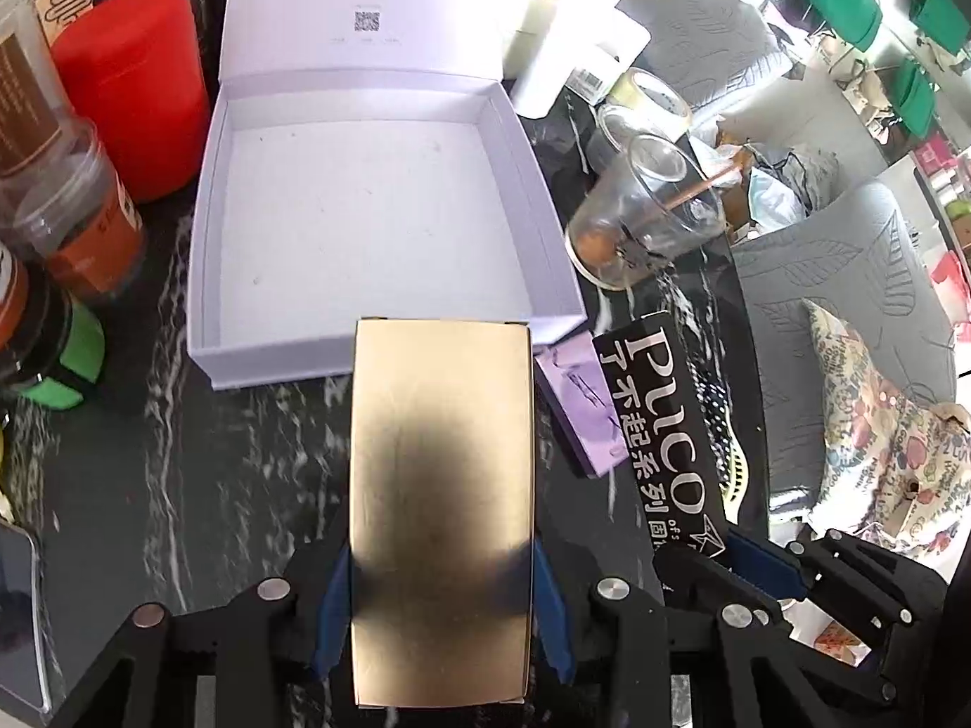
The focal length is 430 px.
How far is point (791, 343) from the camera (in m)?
0.43
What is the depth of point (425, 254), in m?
0.29
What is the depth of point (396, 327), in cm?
10.3
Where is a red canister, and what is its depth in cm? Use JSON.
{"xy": [135, 95], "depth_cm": 16.0}
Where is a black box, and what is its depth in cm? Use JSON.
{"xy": [662, 431], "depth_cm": 13.2}
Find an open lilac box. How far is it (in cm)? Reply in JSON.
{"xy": [369, 215], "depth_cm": 28.7}
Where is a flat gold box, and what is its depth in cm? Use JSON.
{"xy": [441, 502], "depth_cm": 9.7}
